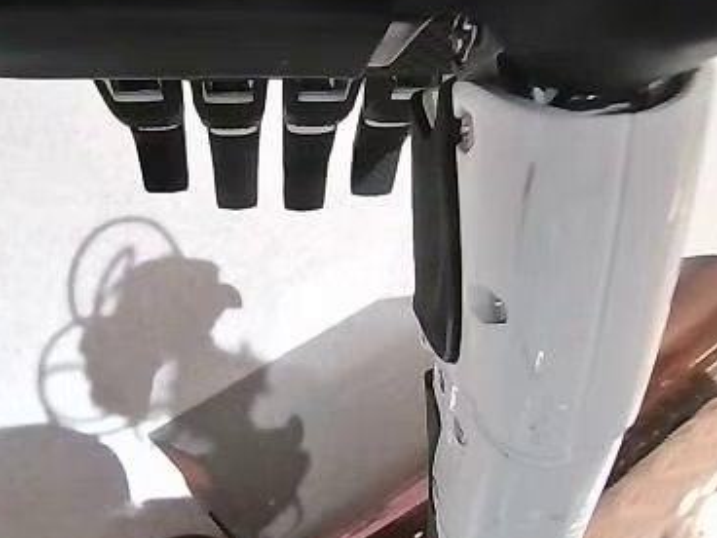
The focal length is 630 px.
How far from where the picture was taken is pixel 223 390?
0.53m

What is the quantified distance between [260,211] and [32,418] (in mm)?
263

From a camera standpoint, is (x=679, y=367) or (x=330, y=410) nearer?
(x=679, y=367)

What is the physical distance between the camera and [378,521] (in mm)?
224

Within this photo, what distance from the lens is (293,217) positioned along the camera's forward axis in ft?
1.95

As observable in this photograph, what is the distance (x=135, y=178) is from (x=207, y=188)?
6.6cm

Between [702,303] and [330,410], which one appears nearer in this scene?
[702,303]

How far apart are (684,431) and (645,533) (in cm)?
7.6

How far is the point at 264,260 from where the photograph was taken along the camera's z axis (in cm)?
57.4

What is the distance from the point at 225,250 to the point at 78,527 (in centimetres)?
25.5

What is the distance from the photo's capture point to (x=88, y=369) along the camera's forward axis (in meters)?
0.50

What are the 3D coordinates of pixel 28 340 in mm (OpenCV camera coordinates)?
(-272, 59, 490)

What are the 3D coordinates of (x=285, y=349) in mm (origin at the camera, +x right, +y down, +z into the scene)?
(-67, 73, 562)

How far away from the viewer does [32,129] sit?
0.53 m

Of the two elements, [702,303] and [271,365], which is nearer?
[702,303]

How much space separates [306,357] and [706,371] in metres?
0.34

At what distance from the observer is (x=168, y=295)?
53.6cm

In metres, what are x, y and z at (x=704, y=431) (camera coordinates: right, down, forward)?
(0.128, 0.061, 0.258)

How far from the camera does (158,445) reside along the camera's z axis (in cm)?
50.6

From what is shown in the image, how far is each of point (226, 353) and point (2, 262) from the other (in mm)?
205

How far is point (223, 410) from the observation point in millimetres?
530
